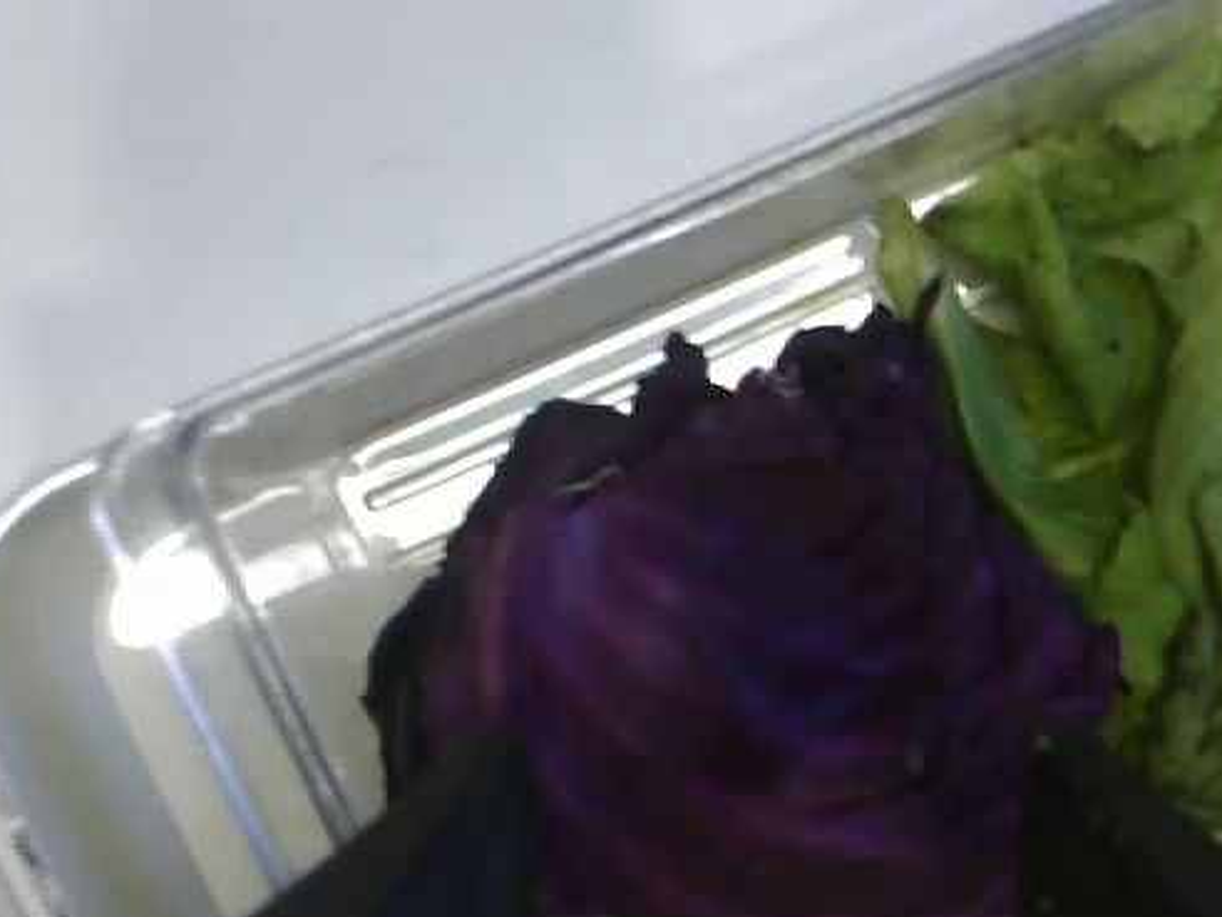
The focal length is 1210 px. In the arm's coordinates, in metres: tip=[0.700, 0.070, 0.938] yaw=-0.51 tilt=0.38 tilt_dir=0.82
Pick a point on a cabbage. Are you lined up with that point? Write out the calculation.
Cabbage: at (766, 647)
Spot straight below the gripper: (741, 741)
Error right in the image ≈ 0.003 m
Error up in the image ≈ 0.012 m
Image right, in the arm's axes = (cos(yaw), sin(yaw)) = (cos(-0.51), sin(-0.51)) = (0.873, -0.488)
Image up, in the arm's axes = (-sin(yaw), cos(yaw)) = (0.488, 0.873)
Move = error right × image right + error up × image up = 0.003 × (0.873, -0.488) + 0.012 × (0.488, 0.873) = (0.008, 0.009) m
New position = tip + move = (0.700, 0.070) + (0.008, 0.009) = (0.708, 0.079) m
Distance to move = √(0.008² + 0.009²) = 0.012 m
Lined up (within 0.02 m)? 0.012 < 0.02, so yes
